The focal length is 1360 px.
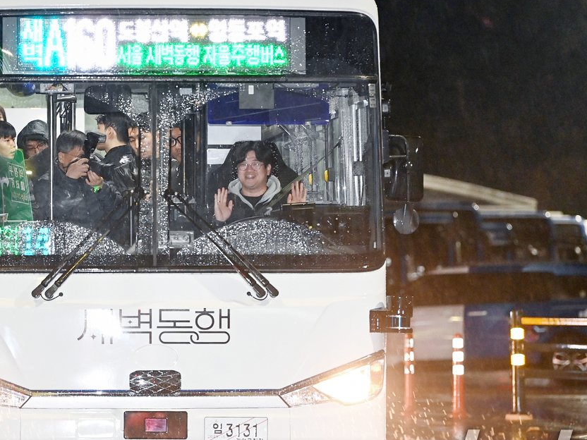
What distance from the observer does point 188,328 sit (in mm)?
7755

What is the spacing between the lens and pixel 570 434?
12.9 m

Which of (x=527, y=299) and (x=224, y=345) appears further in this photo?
(x=527, y=299)

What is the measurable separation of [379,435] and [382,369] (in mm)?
377

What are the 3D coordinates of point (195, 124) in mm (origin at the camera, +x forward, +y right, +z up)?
(7904, -571, 555)

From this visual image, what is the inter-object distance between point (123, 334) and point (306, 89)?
178 centimetres

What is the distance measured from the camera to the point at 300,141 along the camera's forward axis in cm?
800

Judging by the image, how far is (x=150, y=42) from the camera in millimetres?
7962

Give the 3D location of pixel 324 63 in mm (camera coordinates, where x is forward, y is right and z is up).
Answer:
(8016, 180, 922)

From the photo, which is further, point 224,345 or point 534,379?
point 534,379

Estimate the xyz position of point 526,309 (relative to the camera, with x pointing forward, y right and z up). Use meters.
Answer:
(19.91, 3.37, -1.30)

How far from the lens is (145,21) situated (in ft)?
26.2

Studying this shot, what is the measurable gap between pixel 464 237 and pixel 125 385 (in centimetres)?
2726

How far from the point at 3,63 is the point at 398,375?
13.6 meters

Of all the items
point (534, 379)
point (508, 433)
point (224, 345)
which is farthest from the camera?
point (534, 379)

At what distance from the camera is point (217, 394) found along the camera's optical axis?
773 cm

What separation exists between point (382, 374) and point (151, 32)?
2.41 meters

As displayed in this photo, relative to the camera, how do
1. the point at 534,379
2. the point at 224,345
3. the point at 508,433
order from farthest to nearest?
the point at 534,379 → the point at 508,433 → the point at 224,345

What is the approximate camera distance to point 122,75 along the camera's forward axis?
25.8 feet

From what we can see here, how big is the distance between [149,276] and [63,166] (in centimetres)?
82

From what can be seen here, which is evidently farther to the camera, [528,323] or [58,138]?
[528,323]

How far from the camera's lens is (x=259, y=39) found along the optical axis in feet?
26.3

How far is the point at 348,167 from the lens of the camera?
799 centimetres
